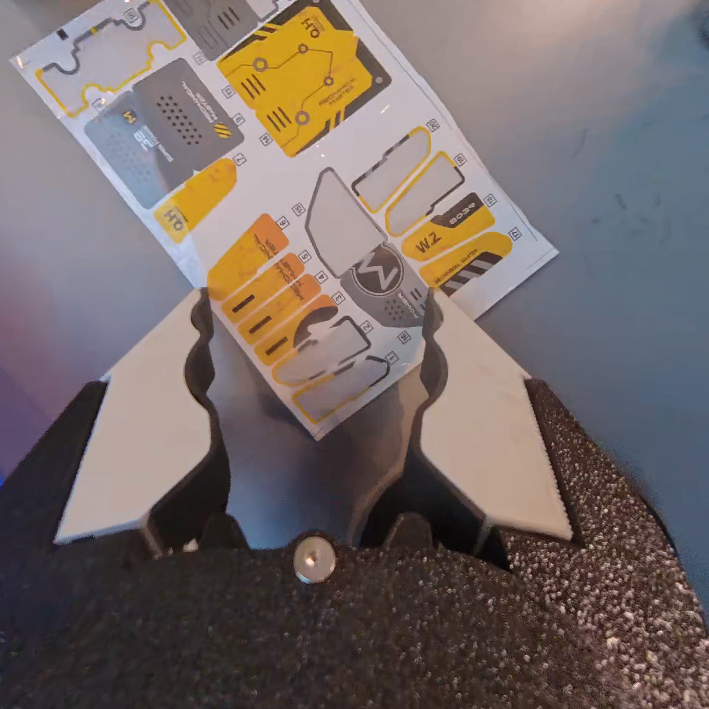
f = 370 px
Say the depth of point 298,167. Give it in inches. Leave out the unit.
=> 5.7
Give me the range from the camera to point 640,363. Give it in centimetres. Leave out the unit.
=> 16.7
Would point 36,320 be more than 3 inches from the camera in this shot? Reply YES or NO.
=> YES.
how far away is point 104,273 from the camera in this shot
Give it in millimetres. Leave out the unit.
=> 138
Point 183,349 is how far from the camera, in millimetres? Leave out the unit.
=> 96
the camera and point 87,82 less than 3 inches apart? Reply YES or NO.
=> NO.
